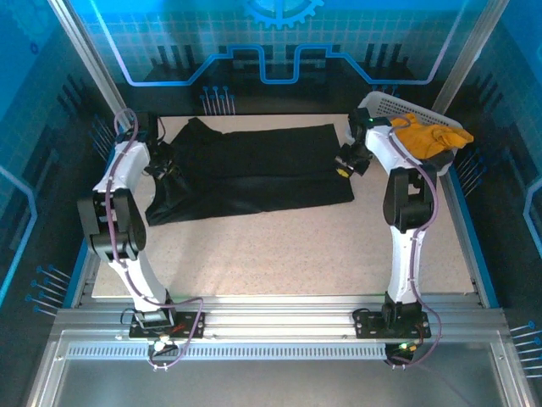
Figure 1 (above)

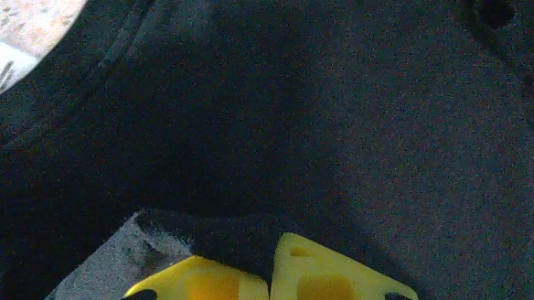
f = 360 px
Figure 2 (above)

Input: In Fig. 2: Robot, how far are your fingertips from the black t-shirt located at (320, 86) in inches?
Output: 5.4
